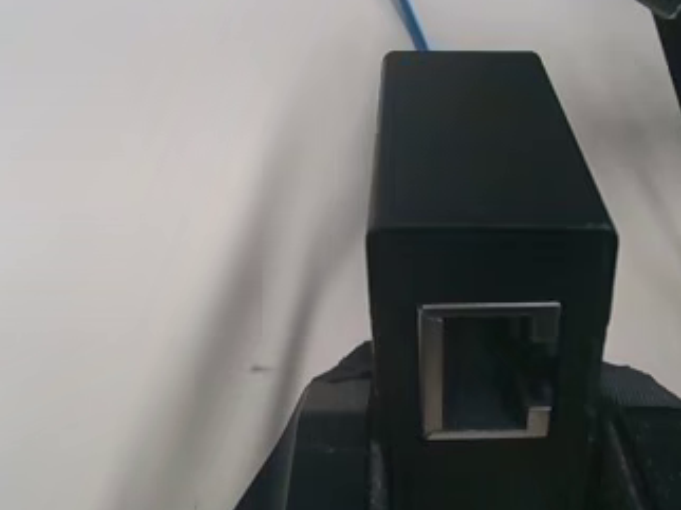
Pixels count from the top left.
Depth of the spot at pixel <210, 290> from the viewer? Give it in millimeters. Close to 247 millimeters.
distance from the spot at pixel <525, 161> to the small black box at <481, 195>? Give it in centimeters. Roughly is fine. Around 1 centimeter, point to point.
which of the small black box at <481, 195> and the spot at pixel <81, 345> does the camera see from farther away The spot at pixel <81, 345>, by depth.
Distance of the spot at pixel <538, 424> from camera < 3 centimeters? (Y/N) N
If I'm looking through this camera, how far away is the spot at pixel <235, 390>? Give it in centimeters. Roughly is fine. It's about 22 centimeters away.
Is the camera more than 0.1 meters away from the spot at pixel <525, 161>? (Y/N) N
